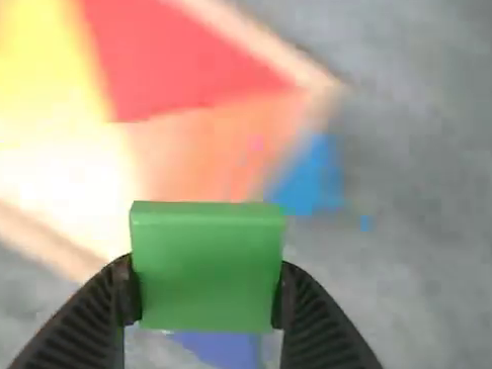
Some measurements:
Q: How wide is the green square, for grasping purposes (m)?
A: 0.036 metres
Q: How far does the green square lie from the point of view of this shot (m)?
A: 0.112 metres
